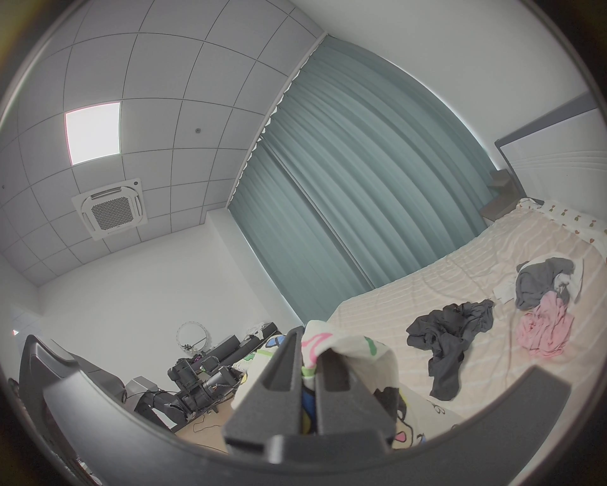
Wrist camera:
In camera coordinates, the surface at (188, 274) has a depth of 8 feet.
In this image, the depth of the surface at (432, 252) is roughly 4 feet.
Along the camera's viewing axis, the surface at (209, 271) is 9 feet out.
